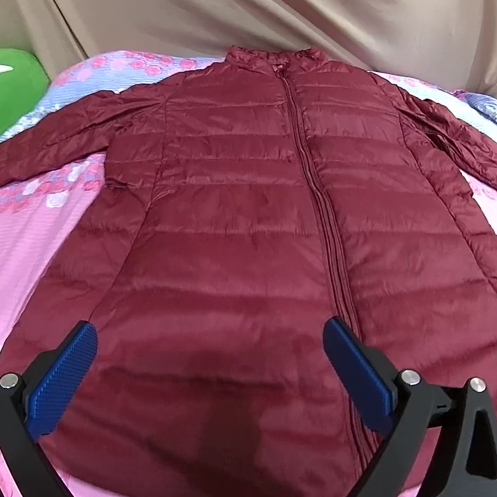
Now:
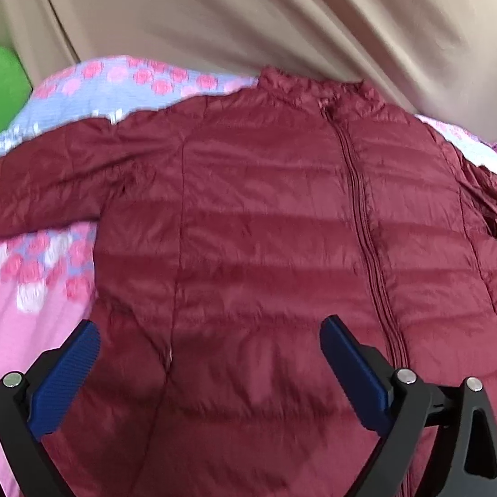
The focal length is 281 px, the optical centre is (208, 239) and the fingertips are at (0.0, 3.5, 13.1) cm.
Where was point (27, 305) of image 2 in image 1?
[54, 203]
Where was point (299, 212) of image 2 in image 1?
[248, 131]
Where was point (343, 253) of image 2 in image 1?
[279, 151]
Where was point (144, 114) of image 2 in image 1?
[139, 86]
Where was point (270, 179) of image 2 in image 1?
[227, 114]
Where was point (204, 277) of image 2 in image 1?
[176, 165]
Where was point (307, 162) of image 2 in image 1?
[256, 102]
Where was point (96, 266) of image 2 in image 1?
[106, 170]
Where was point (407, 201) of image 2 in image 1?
[341, 121]
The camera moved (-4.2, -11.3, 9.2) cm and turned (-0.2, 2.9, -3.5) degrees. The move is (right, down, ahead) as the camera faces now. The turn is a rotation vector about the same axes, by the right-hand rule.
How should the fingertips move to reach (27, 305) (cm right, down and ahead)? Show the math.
In image 1: (54, 203)
Lens distortion: too large to triangulate
Depth ~ 20.3 cm
Right of the camera ~ -15.8 cm
Down from the camera ~ 5.7 cm
Offset = (right, down, depth) - fingertips = (-15.8, 5.7, 20.3) - (0.0, 3.5, 13.1) = (-15.8, 2.2, 7.2) cm
Between the fingers? no
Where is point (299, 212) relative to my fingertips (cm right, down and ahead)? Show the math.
In image 1: (248, 131)
Lens distortion: too large to triangulate
Depth ~ 24.5 cm
Right of the camera ~ 8.3 cm
Down from the camera ~ -2.5 cm
Offset = (right, down, depth) - fingertips = (8.3, -2.5, 24.5) - (0.0, 3.5, 13.1) = (8.3, -6.0, 11.4) cm
Between the fingers? no
